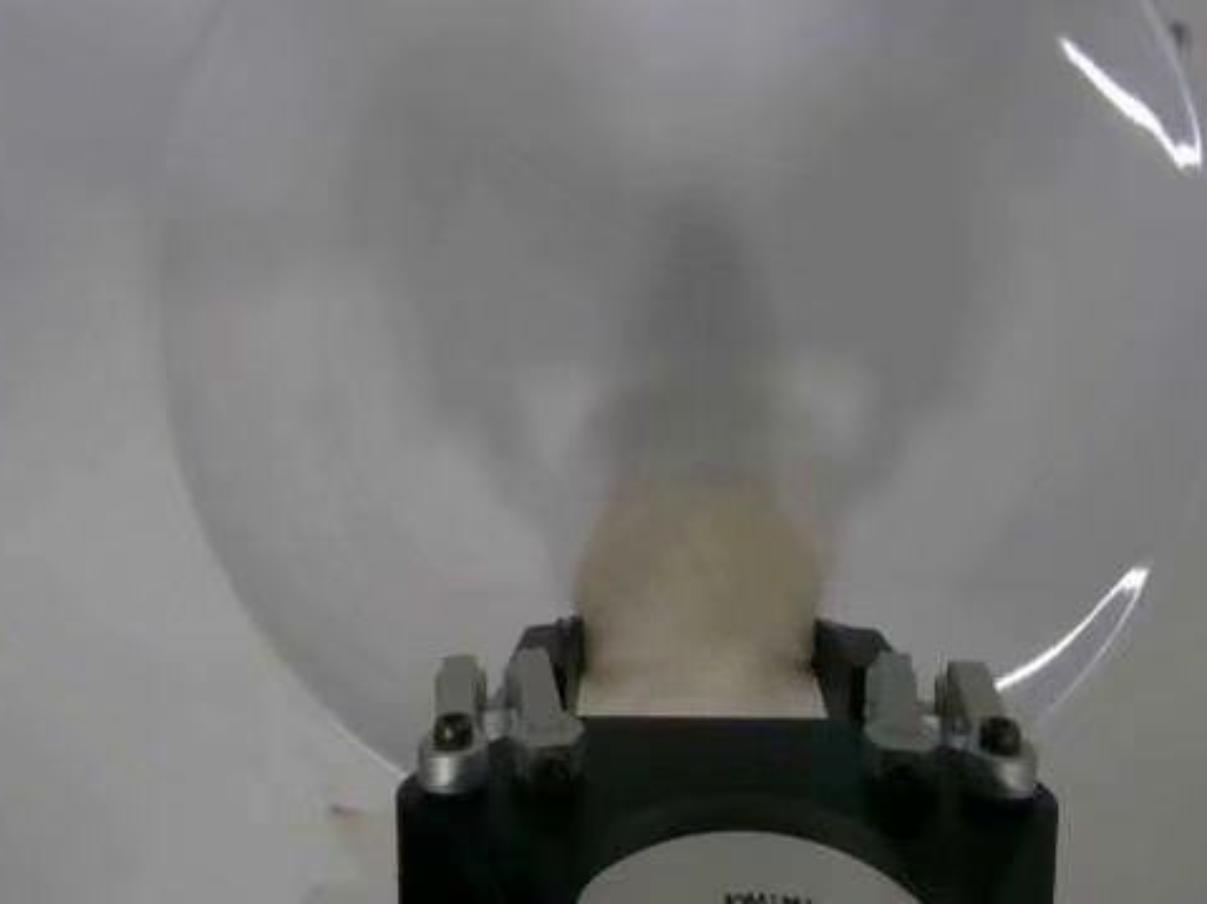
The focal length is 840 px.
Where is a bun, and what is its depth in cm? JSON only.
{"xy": [699, 585], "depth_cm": 25.4}
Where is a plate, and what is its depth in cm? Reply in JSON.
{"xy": [351, 358], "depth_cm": 24.0}
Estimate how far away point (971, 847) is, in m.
0.139
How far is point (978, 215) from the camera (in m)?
0.259
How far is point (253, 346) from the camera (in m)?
0.231
